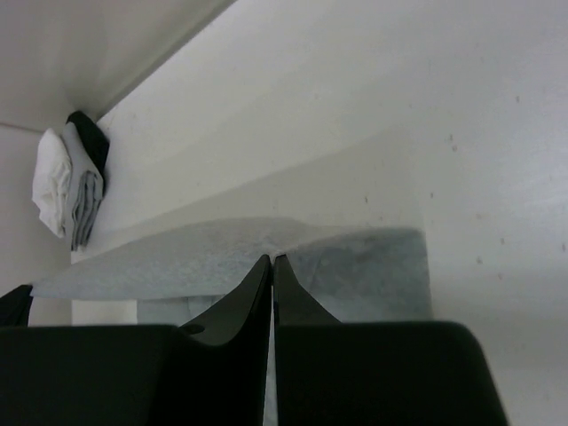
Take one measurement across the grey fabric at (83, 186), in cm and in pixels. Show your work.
Physical size ≈ 5.5 cm
Opposite edges: (69, 186), (102, 186)
Apparent size = 102 − 69 = 33 px
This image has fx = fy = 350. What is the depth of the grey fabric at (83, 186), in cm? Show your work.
Distance from the camera = focal length × physical size ÷ apparent size = 350 × 5.5 ÷ 33 = 58.3 cm
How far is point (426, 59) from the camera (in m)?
0.260
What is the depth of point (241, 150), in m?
0.390
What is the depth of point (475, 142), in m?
0.236
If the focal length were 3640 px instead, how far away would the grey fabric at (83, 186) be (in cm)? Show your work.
Distance from the camera = focal length × physical size ÷ apparent size = 3640 × 5.5 ÷ 33 = 606.7 cm
